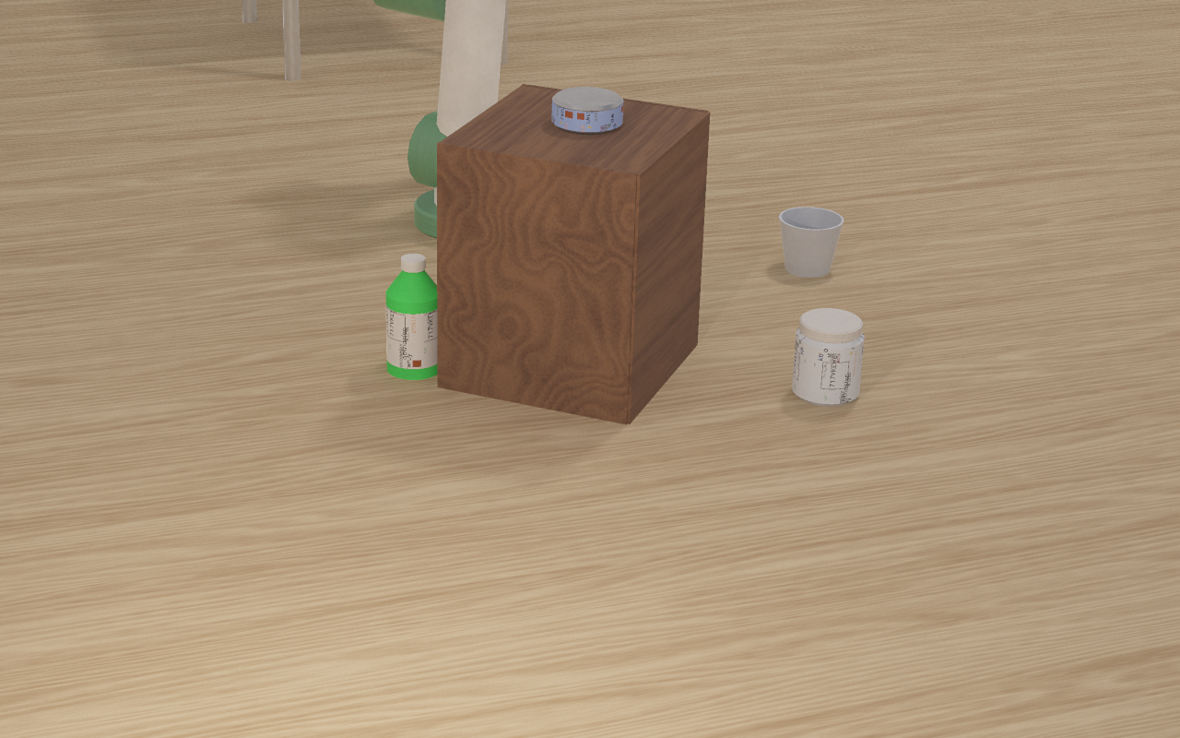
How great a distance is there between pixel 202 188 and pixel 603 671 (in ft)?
4.678

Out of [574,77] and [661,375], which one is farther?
[574,77]

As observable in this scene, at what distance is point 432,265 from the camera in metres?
2.928

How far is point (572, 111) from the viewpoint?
97.27 inches

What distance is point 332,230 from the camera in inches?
119.62

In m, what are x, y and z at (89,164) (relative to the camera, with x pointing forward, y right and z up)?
(3.261, -0.775, 0.317)

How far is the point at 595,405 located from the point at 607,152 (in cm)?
30.1

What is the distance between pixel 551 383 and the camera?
8.232ft

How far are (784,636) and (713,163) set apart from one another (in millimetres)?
1399

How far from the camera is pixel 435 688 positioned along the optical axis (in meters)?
1.977

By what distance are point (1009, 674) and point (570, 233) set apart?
735 millimetres

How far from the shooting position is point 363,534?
2.238 metres

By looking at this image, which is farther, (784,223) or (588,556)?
(784,223)

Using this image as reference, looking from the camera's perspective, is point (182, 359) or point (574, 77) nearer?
point (182, 359)

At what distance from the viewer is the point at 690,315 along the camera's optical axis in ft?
8.710

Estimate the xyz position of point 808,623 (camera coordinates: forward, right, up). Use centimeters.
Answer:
(210.2, 21.8, -25.4)

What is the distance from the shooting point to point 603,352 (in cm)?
246.7
